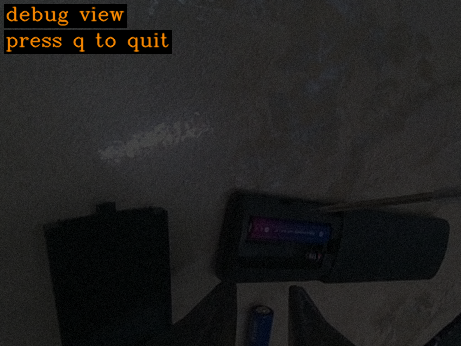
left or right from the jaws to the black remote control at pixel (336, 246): right
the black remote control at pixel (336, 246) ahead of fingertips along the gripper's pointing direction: 0.05 m
